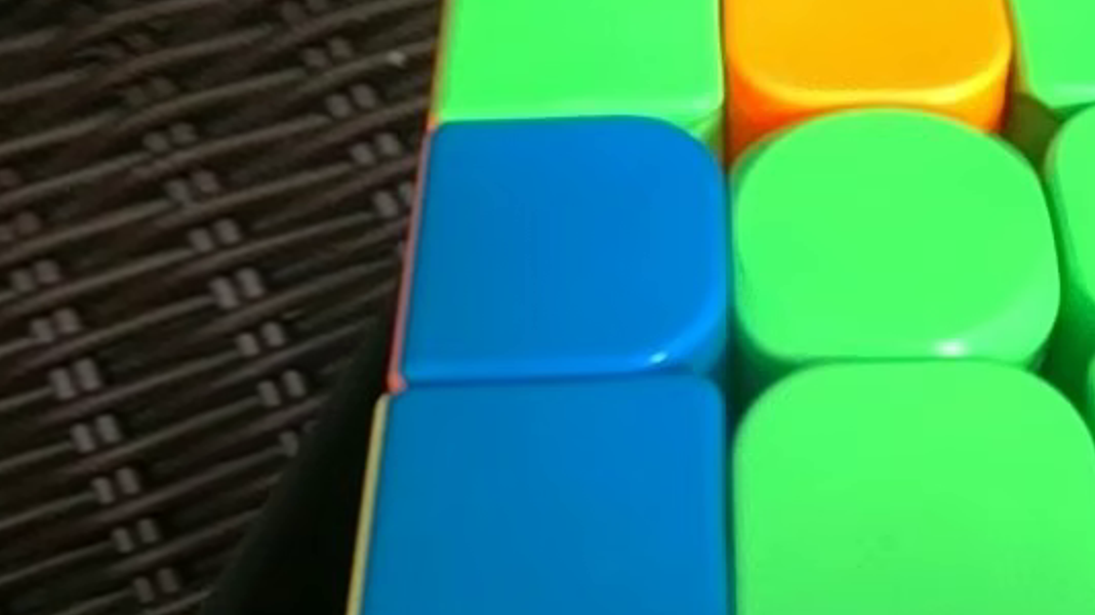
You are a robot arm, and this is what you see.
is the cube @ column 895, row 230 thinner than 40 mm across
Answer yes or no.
yes
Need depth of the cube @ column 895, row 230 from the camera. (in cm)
Roughly 7.7 cm from the viewpoint.
